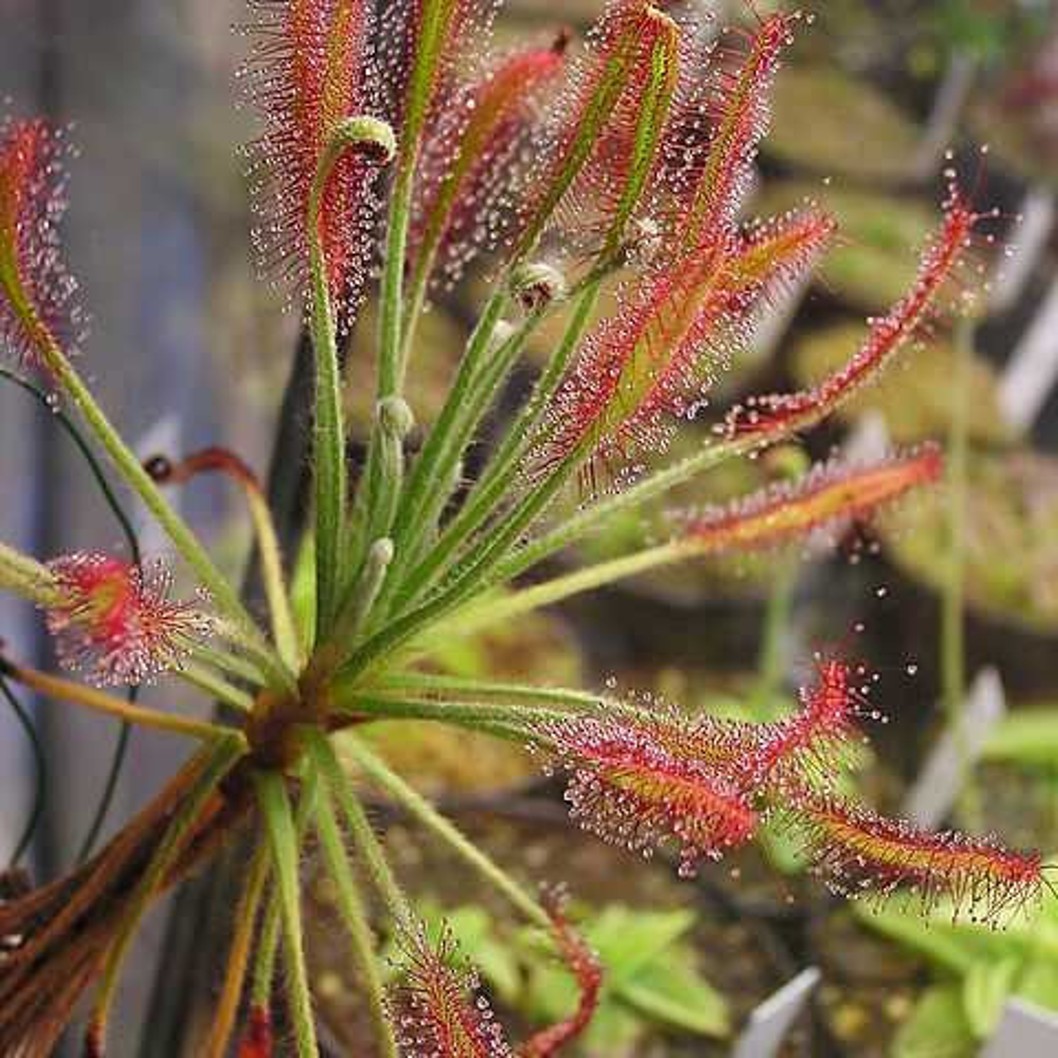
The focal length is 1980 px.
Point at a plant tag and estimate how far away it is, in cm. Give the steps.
Position in the image: (944, 750)
Opposite edges: (918, 821), (997, 671)
Apparent span = sqrt((997 - 918)**2 + (821 - 671)**2) = 170 px
Real span ~ 4.1 cm
Distance from the camera = focal length * real span / apparent span = 1980 * 4.1 / 170 = 47.8 cm
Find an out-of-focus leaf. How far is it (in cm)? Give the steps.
Position in the image: (677, 999)
Opposite edges: (627, 981), (730, 1023)
Apparent span = sqrt((730 - 627)**2 + (1023 - 981)**2) = 111 px
Real span ~ 2.5 cm
Distance from the camera = focal length * real span / apparent span = 1980 * 2.5 / 111 = 44.6 cm
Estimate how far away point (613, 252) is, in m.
0.310
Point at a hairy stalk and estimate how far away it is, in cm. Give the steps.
Position in the image: (327, 424)
Opposite edges: (322, 159), (327, 640)
Apparent span = sqrt((327 - 322)**2 + (640 - 159)**2) = 481 px
Real span ~ 7.8 cm
Distance from the camera = focal length * real span / apparent span = 1980 * 7.8 / 481 = 32.1 cm
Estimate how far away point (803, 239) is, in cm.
31.7
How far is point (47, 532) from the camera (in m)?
0.401
